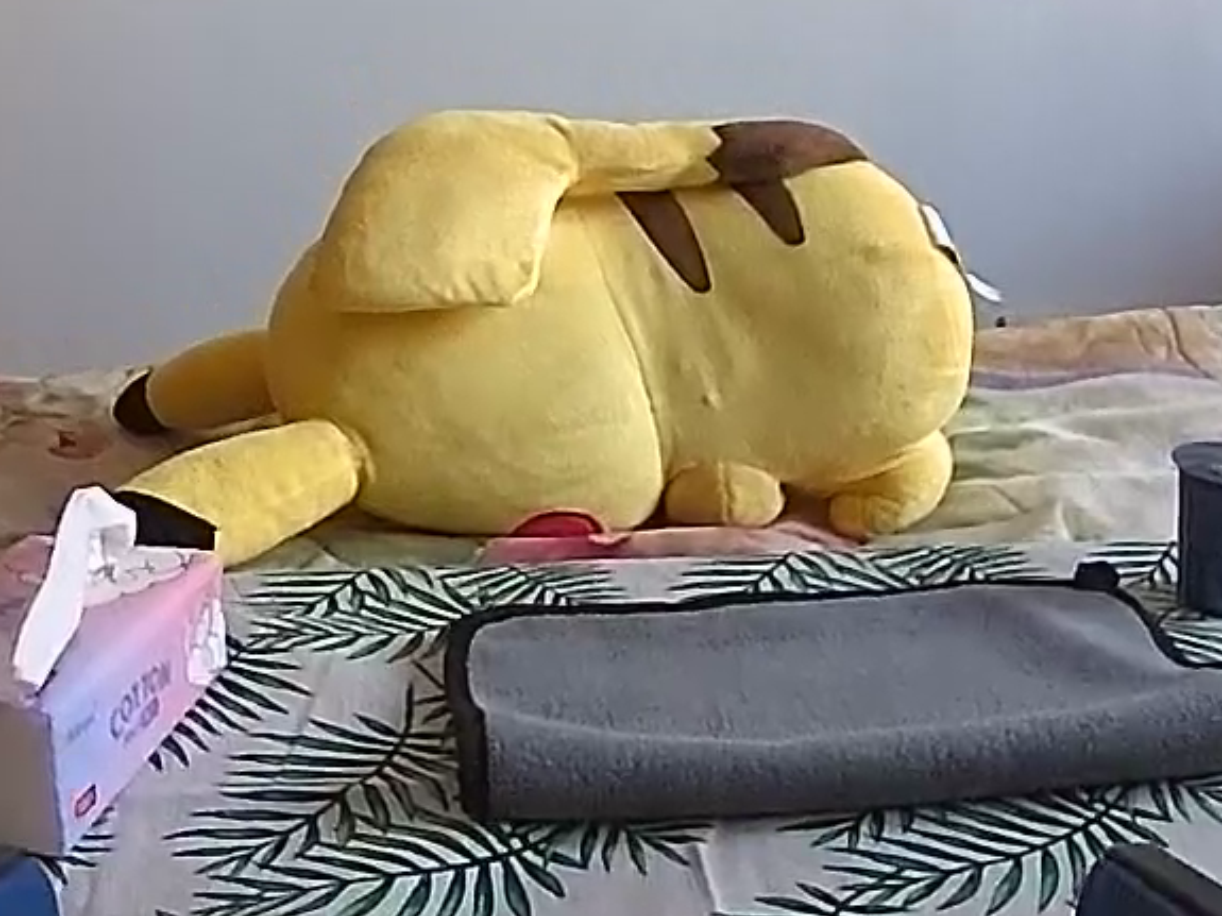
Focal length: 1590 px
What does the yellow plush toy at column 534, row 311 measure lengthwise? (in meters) Looks like 0.428 meters.
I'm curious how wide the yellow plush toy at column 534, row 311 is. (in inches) Close to 7.9 inches.
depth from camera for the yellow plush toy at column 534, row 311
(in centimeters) About 76.1 centimeters from the camera.
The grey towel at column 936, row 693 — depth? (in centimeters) Around 54.2 centimeters.
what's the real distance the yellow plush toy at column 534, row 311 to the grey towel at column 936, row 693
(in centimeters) 30.7 centimeters or so.
